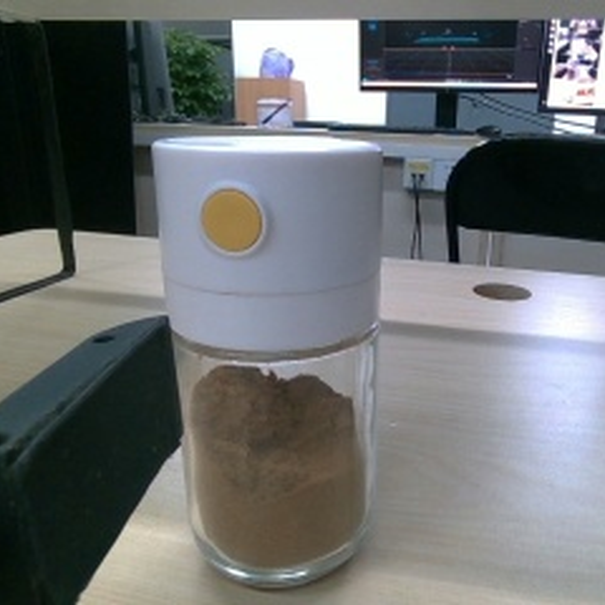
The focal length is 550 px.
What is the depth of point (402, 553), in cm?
18.2
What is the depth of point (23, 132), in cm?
133.7
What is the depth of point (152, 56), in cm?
200.1
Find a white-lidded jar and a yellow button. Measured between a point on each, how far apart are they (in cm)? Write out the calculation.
White-lidded jar: at (268, 197), depth ≈ 12.2 cm
Yellow button: at (233, 223), depth ≈ 12.3 cm
Offset across the image ≈ 1.0 cm
Depth offset = 12.3 − 12.2 = 0.1 cm
Total distance = √(offset across the image² + depth offset²) = √(1.0² + 0.1²) = 1.0 cm
